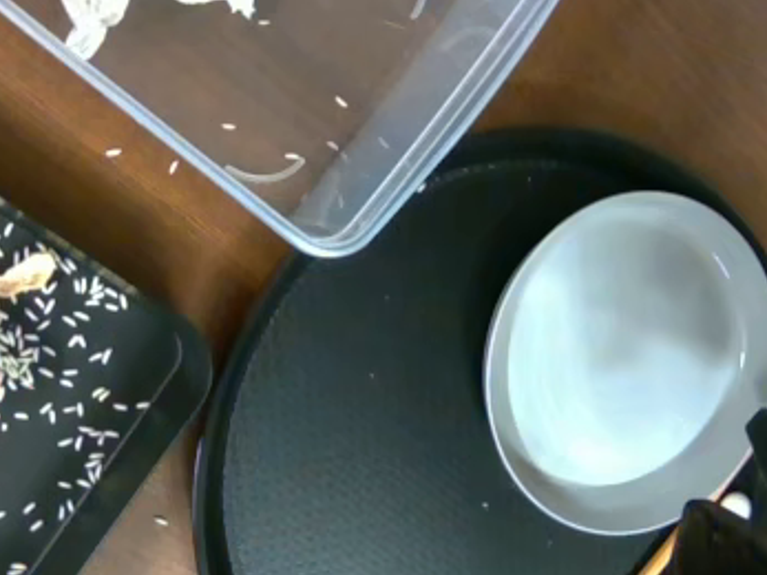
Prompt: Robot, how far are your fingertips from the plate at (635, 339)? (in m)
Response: Distance is 0.352 m.

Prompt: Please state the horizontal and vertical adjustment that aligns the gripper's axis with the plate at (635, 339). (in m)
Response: Move the gripper 0.171 m to the right and 0.130 m down.

